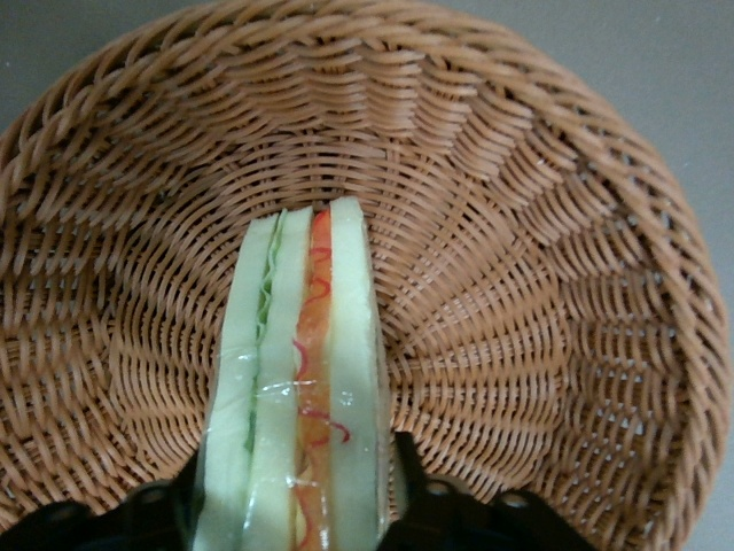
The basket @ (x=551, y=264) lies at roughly 0.189 meters from the camera.
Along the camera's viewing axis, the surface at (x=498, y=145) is 0.161 meters out.
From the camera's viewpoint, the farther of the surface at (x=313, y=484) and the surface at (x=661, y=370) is the surface at (x=661, y=370).
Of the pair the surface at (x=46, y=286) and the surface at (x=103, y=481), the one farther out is the surface at (x=103, y=481).
